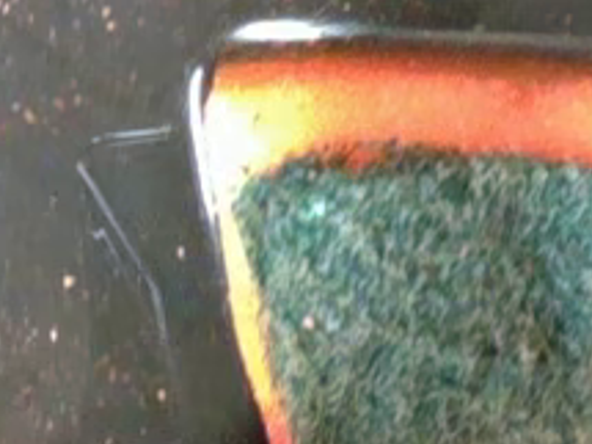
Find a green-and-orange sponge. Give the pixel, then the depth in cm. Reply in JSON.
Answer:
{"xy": [516, 362], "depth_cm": 8.0}

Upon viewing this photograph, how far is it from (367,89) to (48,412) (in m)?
0.052

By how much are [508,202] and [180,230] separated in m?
0.037

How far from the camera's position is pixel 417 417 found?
8.3 cm

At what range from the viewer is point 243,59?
89mm

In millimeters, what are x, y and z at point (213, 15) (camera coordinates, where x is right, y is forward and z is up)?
(-8, 91, 20)

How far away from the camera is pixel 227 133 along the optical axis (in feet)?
0.269

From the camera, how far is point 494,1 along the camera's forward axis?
8.9 centimetres

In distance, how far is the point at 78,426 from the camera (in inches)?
4.13

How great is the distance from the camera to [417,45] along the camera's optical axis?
88 millimetres

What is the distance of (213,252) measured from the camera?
3.88 inches

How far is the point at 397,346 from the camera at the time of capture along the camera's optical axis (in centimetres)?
8.1

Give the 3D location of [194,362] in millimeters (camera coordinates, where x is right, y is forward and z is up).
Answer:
(-11, 102, -16)

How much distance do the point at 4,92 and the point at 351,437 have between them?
0.048 meters
